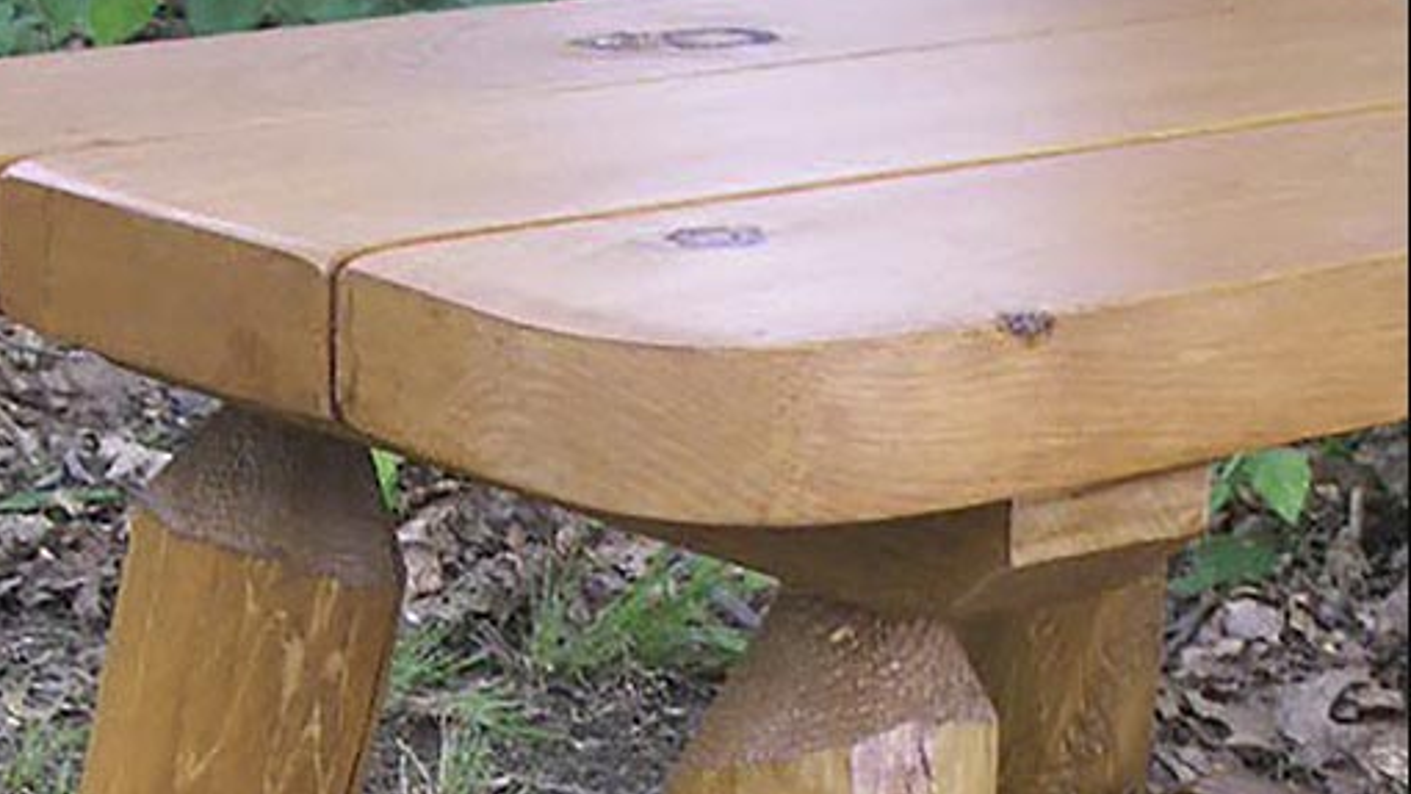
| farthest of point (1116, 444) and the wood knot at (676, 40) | The wood knot at (676, 40). |
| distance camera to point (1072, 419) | 1.61 m. |
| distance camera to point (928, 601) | 1.74 m. |
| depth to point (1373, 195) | 1.73 m. |
